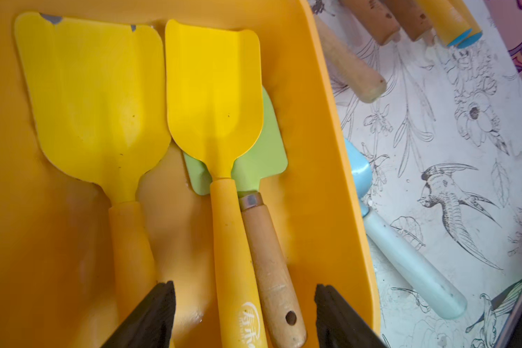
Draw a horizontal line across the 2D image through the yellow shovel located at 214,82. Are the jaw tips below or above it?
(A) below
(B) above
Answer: (A)
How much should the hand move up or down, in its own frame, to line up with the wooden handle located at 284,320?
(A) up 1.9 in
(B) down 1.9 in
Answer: (B)
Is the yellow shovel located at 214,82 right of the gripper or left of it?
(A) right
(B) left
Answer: (B)
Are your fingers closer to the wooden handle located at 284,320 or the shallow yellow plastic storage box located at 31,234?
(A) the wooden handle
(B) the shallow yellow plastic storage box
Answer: (A)
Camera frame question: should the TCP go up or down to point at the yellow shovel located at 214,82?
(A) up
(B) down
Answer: (A)
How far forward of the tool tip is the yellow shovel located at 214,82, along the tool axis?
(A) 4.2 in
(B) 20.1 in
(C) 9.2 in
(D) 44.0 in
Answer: (A)
